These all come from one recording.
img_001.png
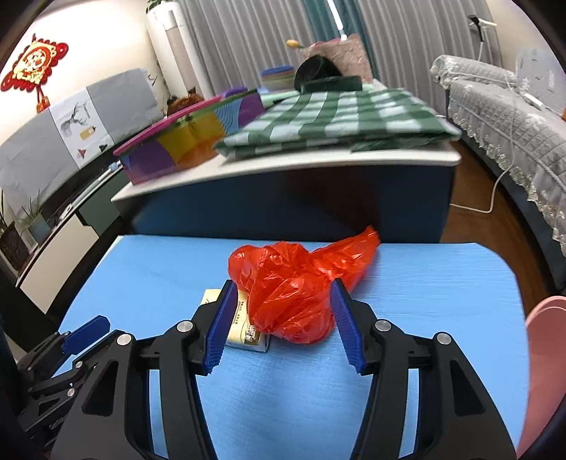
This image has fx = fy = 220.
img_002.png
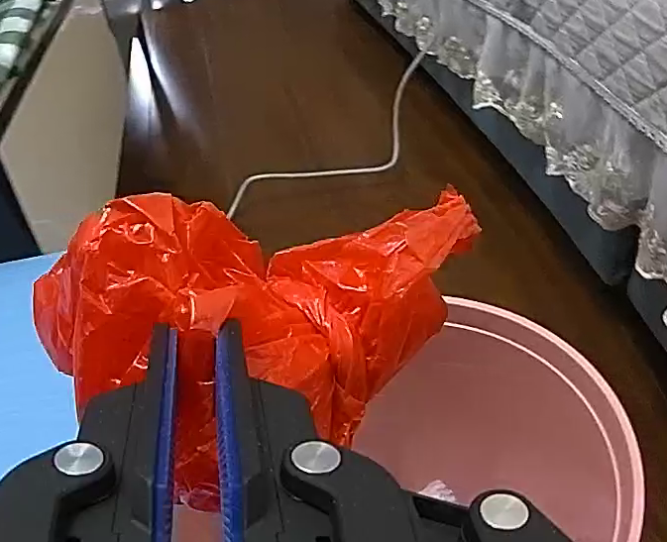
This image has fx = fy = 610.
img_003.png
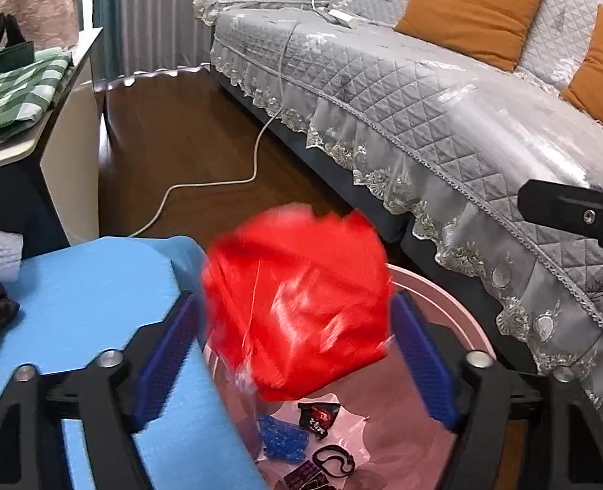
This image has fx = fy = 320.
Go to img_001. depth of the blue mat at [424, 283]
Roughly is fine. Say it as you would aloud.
seven inches
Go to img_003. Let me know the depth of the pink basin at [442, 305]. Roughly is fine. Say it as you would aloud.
twelve inches
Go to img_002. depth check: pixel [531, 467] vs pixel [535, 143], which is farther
pixel [535, 143]
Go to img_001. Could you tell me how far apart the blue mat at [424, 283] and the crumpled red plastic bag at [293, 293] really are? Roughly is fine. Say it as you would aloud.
five inches
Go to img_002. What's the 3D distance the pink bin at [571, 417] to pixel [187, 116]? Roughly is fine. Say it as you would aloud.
forty-one inches
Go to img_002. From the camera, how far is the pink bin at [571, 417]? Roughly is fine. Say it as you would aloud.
thirteen inches
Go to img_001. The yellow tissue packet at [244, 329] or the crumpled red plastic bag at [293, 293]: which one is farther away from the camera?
the yellow tissue packet
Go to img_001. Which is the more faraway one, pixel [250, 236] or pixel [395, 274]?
pixel [250, 236]
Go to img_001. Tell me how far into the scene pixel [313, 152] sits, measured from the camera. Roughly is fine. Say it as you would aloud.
eight inches
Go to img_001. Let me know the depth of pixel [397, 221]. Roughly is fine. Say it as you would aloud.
eight inches
